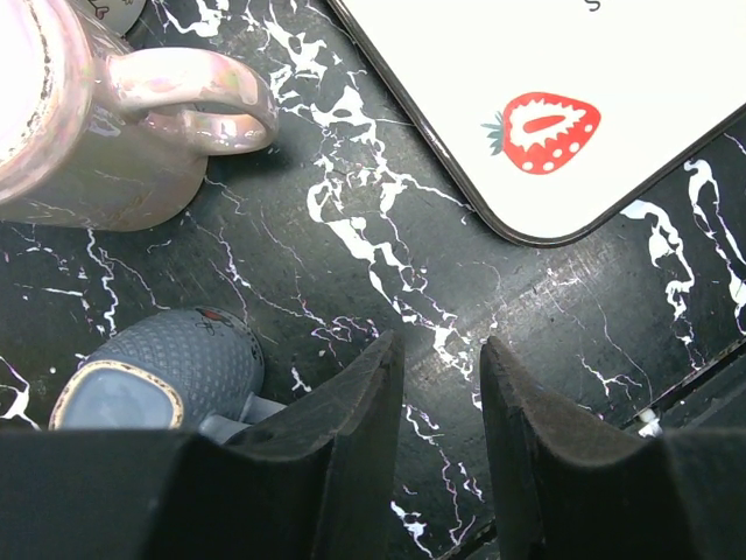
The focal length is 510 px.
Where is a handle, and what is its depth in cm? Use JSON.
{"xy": [167, 76], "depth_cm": 16.9}
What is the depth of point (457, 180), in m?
0.264
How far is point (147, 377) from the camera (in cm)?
18.1
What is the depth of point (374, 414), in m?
0.095
